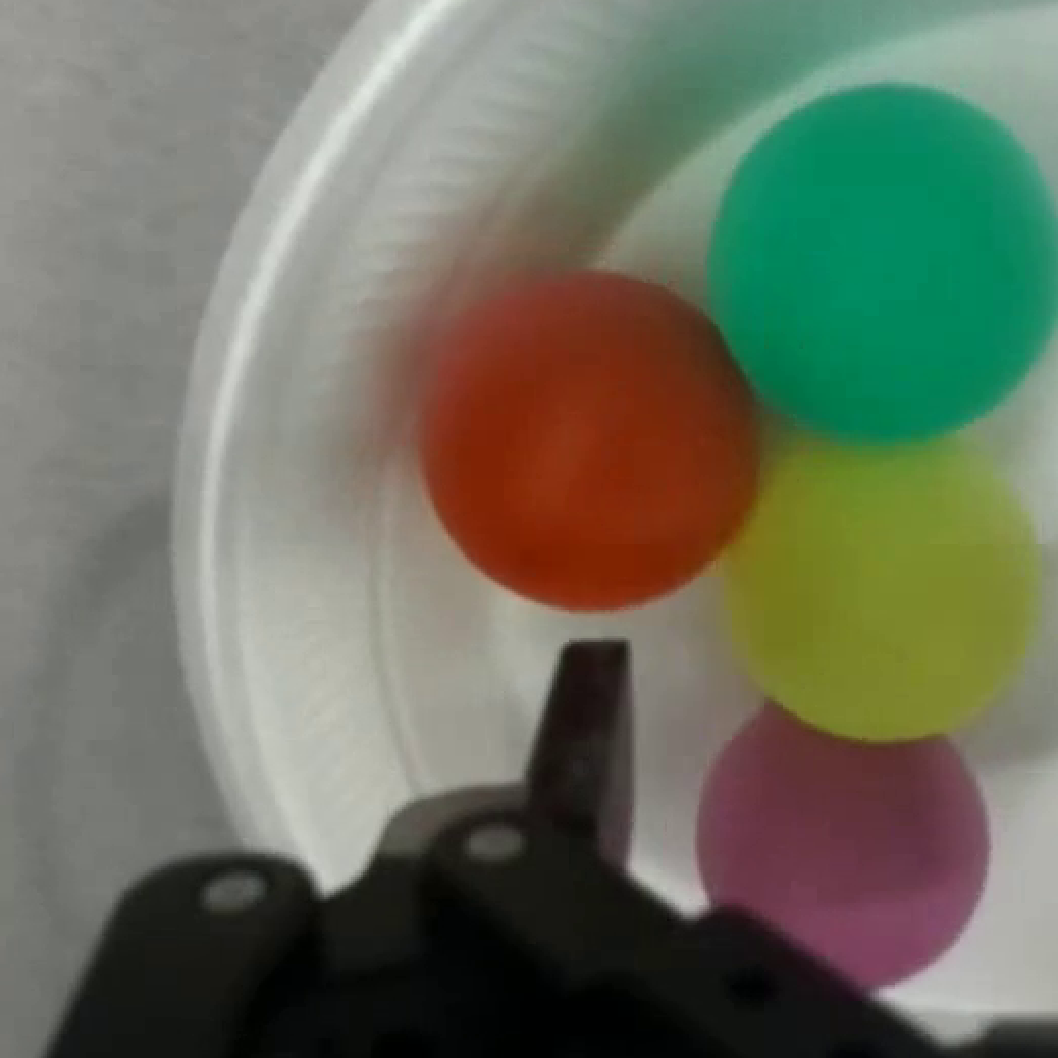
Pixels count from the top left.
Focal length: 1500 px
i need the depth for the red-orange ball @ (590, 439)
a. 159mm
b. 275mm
a.
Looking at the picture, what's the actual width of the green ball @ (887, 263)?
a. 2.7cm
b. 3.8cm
b.
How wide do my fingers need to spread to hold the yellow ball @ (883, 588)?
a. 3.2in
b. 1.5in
b.
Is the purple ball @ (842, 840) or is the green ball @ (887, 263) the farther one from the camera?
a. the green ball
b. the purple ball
b.
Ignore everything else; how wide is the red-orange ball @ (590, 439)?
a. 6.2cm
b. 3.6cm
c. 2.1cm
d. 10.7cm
b.
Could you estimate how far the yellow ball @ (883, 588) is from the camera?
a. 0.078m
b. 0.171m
b.
